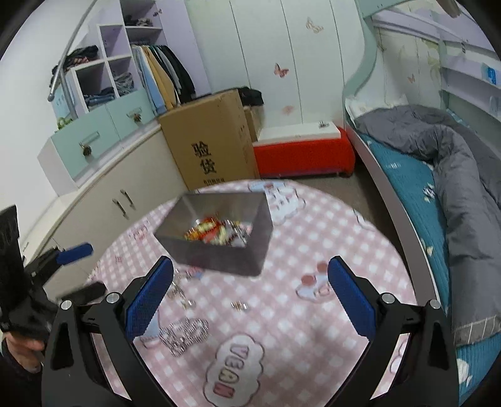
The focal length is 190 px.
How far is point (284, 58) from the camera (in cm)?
120.2
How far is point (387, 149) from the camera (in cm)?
88.3
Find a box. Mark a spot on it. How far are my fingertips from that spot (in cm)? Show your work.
Where the fingertips would meet: pixel (251, 257), depth ≈ 12.9 cm
Box: pixel (244, 207), depth ≈ 28.9 cm
Forward = object depth − fingertip depth = 28.9 − 12.9 = 16.0 cm
Right of the fingertips ≈ -0.9 cm
Down from the fingertips ≈ -3.3 cm
Straight-line distance = √(forward² + right² + down²) = √(16.0² + (-0.9)² + (-3.3)²) = 16.4 cm
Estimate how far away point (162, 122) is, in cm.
99.7
